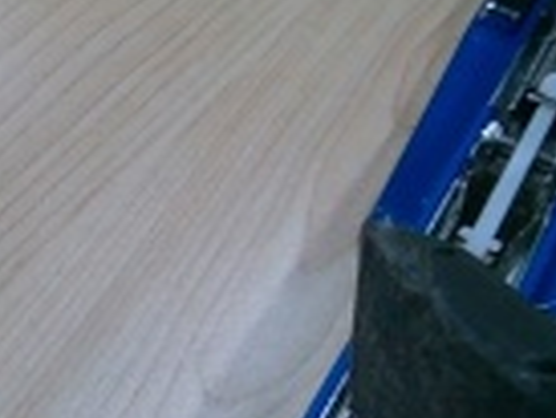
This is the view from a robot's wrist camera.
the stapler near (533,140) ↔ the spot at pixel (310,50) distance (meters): 0.079
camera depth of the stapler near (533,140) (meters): 0.213
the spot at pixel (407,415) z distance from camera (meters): 0.095
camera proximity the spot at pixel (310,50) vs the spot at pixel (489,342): spot at pixel (489,342)
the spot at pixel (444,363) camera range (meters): 0.087
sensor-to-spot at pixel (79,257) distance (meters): 0.213
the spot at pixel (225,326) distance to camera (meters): 0.207
